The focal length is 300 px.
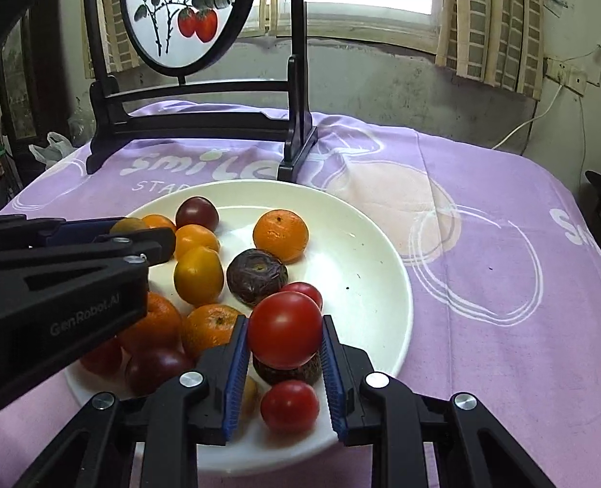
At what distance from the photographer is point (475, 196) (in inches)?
12.31

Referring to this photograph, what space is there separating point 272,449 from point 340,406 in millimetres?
77

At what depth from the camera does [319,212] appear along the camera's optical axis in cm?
26.9

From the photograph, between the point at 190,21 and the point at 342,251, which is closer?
the point at 342,251

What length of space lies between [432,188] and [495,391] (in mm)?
234

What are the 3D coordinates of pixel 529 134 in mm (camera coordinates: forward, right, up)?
(733, 778, 370)

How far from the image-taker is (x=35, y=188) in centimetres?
34.5

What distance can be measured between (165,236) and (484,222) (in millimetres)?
304

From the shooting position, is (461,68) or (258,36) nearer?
(461,68)

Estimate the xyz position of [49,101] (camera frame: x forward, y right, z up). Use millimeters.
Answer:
(938, -1219, 720)

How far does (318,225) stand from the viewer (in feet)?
0.87

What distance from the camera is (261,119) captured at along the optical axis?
36.9cm

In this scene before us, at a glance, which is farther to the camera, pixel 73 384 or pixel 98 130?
pixel 98 130

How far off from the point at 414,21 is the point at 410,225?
83.3cm

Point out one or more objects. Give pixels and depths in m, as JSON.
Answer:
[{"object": "red tomato", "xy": [284, 330], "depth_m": 0.105}, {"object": "plate", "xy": [370, 258], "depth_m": 0.232}]

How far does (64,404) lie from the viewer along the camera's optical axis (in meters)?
0.14

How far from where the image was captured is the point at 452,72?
0.74m

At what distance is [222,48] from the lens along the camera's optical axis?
0.920ft
